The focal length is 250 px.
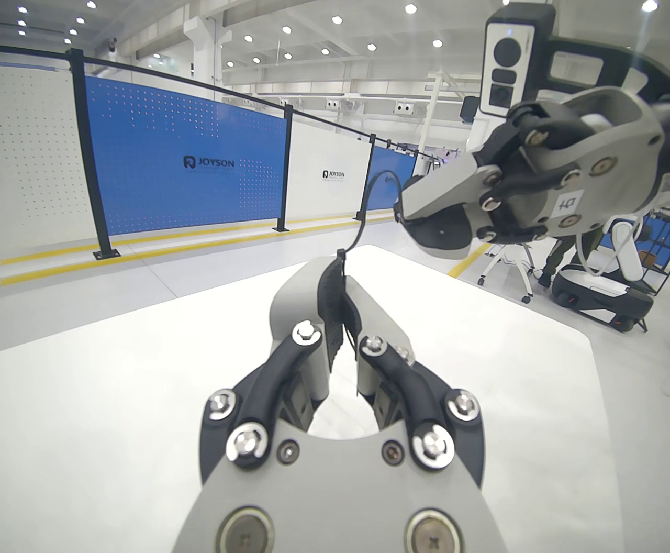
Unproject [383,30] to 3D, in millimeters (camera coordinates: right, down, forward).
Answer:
(735, -4374, 4202)

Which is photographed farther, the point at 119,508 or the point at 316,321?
the point at 119,508

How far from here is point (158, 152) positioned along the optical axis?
1.608 meters

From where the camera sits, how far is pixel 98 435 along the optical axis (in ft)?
0.679

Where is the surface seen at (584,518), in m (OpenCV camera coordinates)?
(0.230, 0.230, 0.198)

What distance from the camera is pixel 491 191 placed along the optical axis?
12.4 centimetres

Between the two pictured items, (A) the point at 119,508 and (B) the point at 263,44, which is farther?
(B) the point at 263,44

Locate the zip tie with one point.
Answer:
(366, 205)

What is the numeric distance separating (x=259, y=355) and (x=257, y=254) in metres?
1.857

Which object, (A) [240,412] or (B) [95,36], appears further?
(B) [95,36]

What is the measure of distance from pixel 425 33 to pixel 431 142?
1.902 metres

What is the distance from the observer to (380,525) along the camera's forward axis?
4.7cm

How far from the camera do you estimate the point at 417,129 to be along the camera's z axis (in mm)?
5313

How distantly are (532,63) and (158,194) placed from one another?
2.158 meters

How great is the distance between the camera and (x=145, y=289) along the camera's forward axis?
4.661ft

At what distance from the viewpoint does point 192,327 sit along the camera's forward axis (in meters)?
0.358

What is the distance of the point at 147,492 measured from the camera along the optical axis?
17.9cm

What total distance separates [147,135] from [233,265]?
38.79 inches
